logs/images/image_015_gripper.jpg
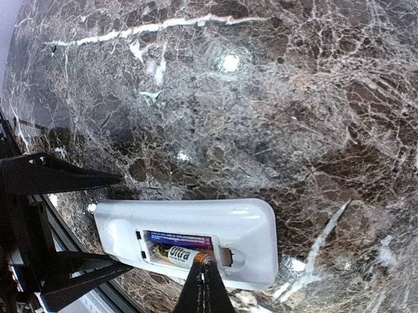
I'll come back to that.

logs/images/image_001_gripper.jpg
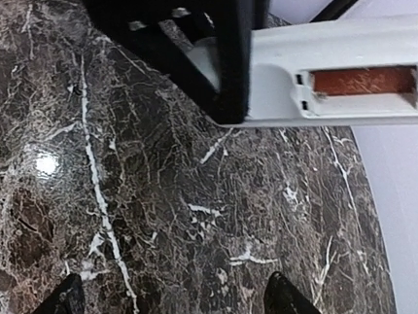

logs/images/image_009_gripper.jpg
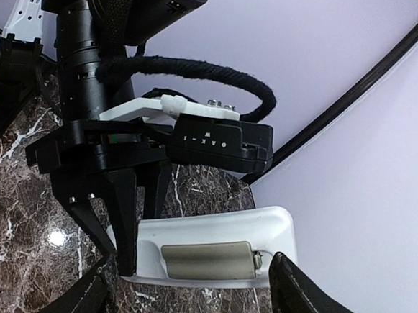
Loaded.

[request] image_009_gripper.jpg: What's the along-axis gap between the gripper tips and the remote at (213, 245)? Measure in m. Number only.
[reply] 0.027
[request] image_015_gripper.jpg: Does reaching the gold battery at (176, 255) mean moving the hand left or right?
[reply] left
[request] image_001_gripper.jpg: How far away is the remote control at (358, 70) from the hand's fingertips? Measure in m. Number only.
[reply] 0.108
